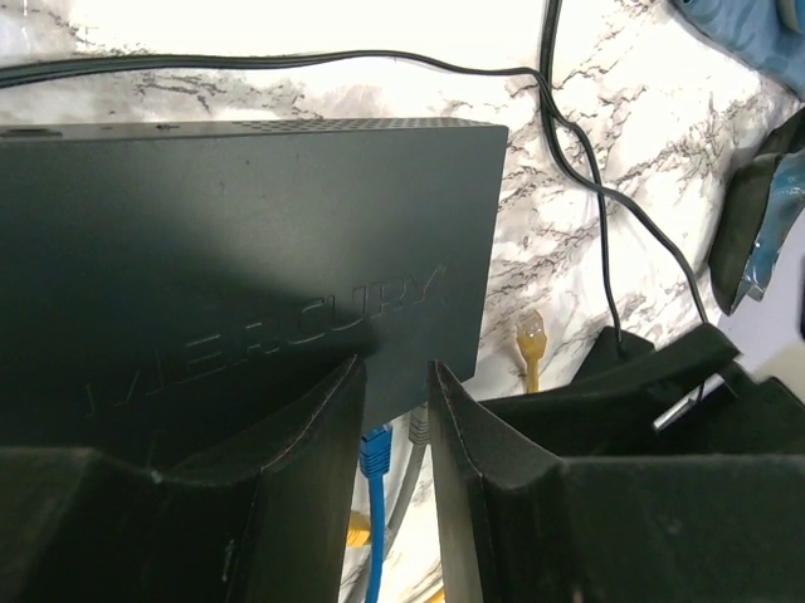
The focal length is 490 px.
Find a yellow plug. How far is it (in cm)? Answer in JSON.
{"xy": [359, 533], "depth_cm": 21.1}
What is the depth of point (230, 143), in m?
0.102
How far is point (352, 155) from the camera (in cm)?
12.4
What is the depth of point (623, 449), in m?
0.227
